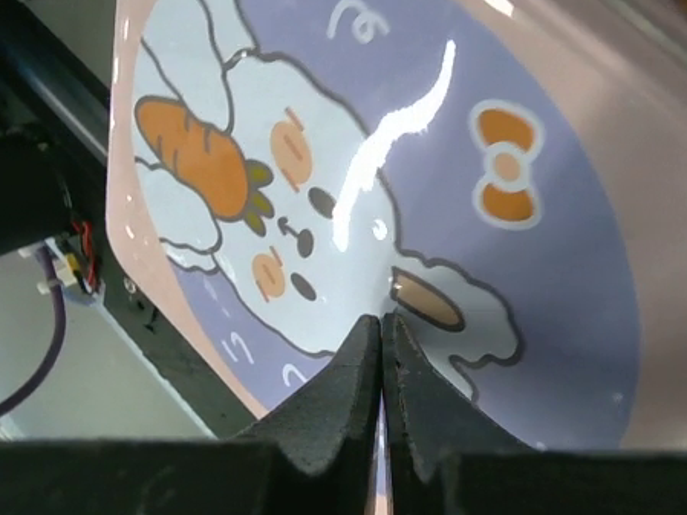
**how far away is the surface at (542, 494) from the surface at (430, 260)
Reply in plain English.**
My estimate is 98 mm.

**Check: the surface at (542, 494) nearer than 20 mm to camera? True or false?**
False

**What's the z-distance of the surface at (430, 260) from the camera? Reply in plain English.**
Depth: 129 mm.

